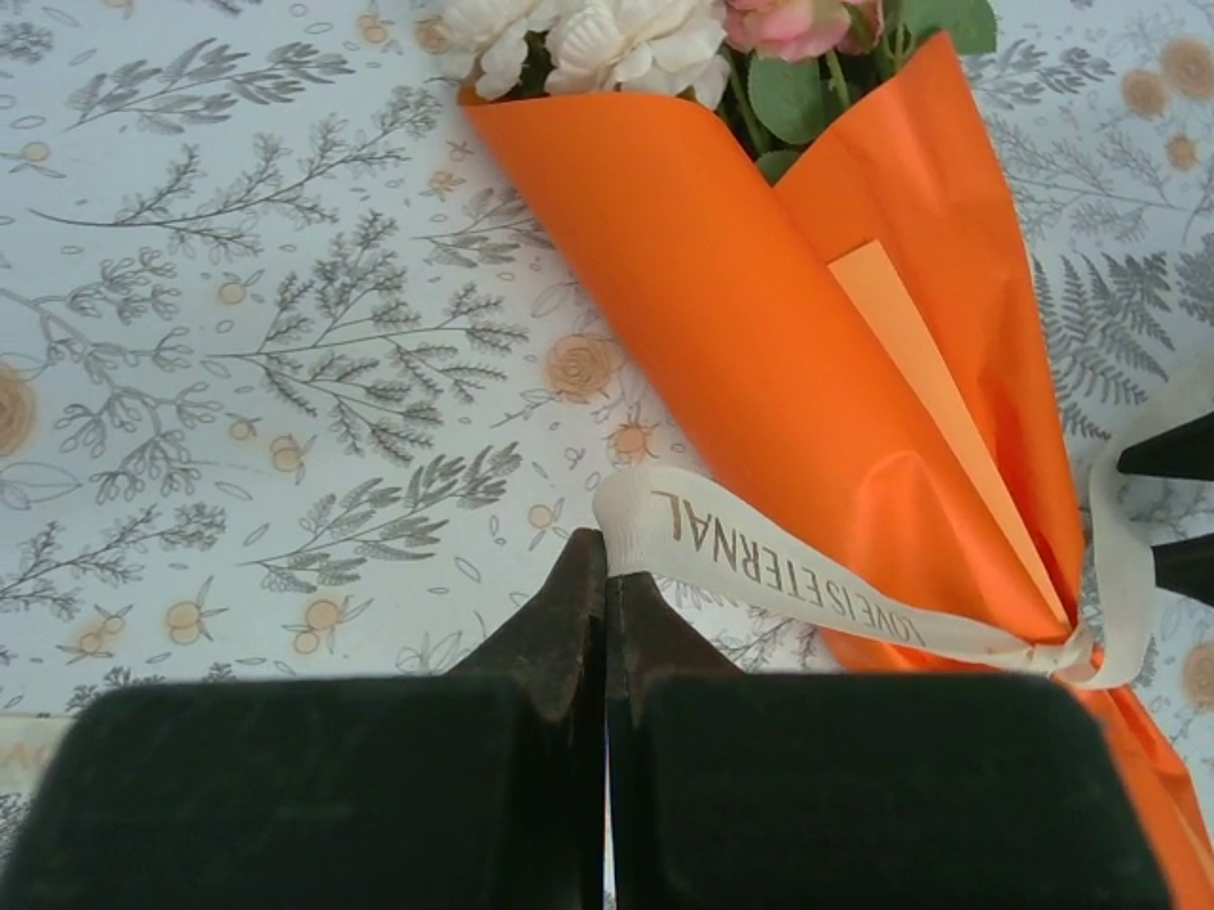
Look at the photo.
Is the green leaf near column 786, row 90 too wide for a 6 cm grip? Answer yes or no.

No.

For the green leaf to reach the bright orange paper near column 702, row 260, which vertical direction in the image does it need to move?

down

